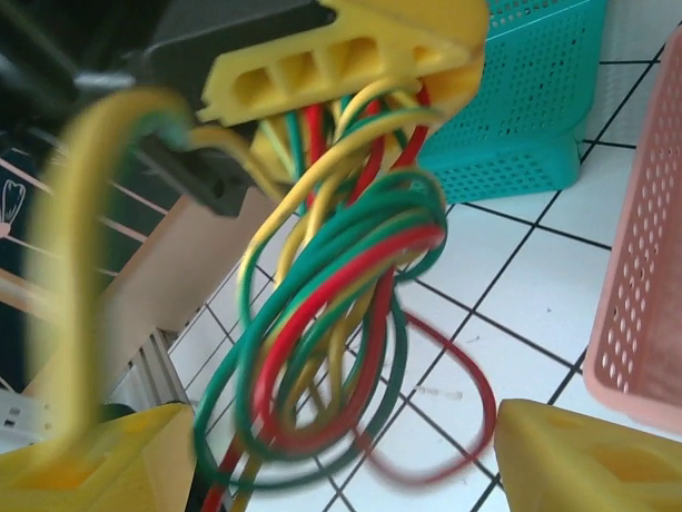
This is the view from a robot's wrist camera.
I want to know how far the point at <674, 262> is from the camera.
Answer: around 12.5in
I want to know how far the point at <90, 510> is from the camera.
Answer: around 2.2in
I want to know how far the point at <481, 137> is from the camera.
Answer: around 20.1in
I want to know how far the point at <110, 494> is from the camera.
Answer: around 2.4in
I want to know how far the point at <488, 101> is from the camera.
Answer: around 21.2in
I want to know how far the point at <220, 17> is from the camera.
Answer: around 3.2in
